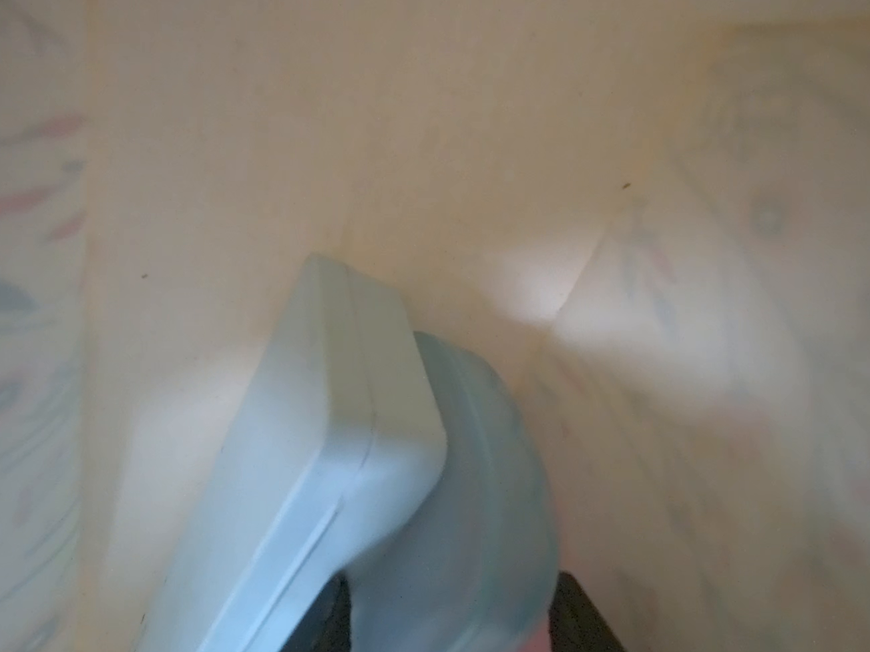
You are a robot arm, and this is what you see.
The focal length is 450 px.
For the jaws to point directly at the light blue case at pixel column 306, row 500, the camera frame direction is up.
Relative to the jaws, the side-to-side position of the light blue case at pixel column 306, row 500 is 3 centimeters left.
